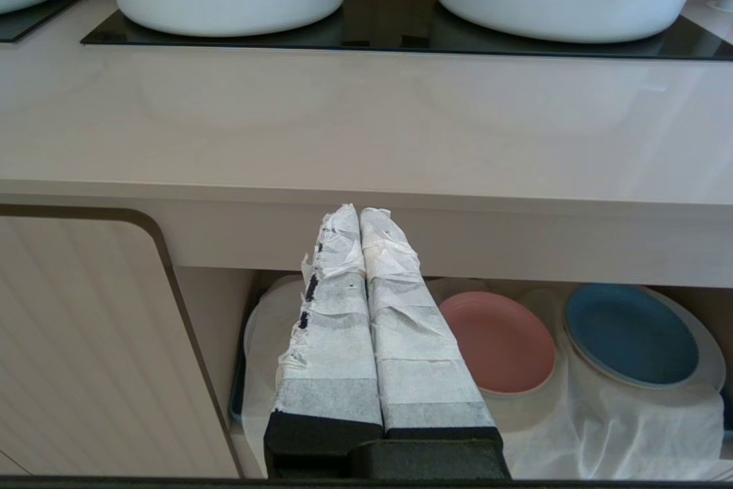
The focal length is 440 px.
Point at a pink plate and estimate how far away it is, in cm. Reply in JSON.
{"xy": [501, 343], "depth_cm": 73.0}
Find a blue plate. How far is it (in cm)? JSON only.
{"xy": [630, 333], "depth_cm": 73.3}
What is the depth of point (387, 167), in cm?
34.7
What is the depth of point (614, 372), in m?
0.664
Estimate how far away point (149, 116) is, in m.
0.404
